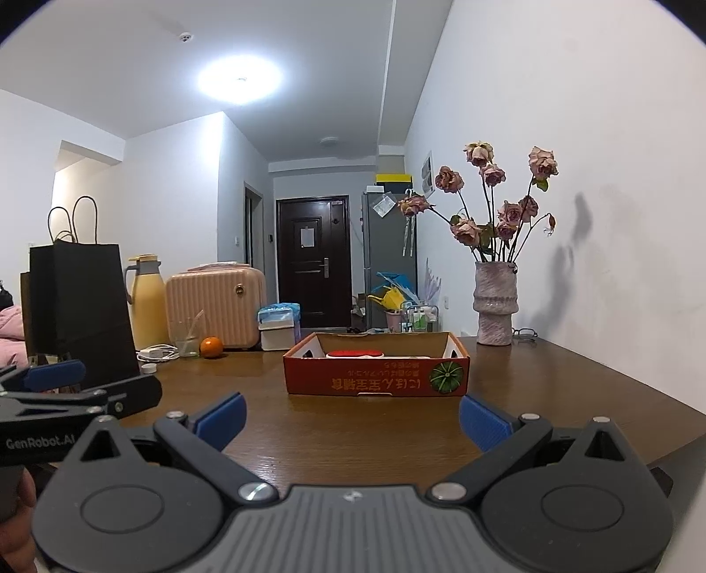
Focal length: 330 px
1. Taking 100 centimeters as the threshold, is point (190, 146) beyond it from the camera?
yes
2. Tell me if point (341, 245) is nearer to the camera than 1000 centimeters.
yes
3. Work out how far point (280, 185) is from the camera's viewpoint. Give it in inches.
196.7 inches
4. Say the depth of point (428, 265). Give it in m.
2.877 meters
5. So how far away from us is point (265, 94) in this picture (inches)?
101.1 inches
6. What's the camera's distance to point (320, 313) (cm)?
530.9 centimeters
